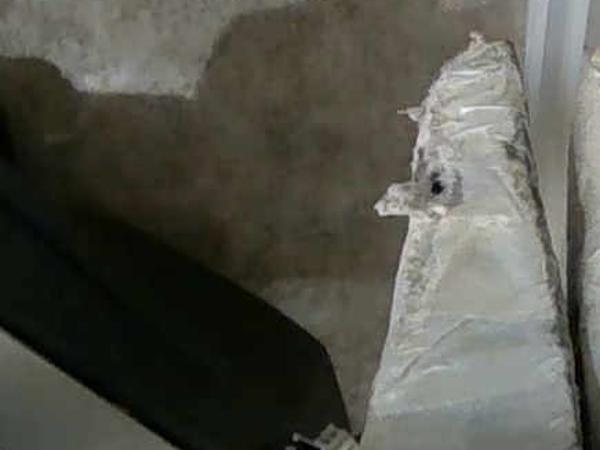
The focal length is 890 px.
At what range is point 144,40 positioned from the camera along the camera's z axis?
54.9cm

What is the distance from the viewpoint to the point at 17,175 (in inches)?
15.71

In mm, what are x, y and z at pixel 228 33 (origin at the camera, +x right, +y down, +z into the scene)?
(-41, -114, 536)

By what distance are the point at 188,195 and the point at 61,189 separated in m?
0.082

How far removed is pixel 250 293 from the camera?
0.599 metres

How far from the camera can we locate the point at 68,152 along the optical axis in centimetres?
58.8

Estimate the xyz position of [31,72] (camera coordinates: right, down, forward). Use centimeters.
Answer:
(-16.1, -9.5, 57.3)

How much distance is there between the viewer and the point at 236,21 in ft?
1.747

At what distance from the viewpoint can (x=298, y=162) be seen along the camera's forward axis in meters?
0.558

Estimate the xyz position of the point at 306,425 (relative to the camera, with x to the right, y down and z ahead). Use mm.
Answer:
(5, 92, 427)

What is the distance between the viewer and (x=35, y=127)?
0.587 meters

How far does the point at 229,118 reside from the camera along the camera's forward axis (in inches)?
21.92

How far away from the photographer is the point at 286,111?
547mm
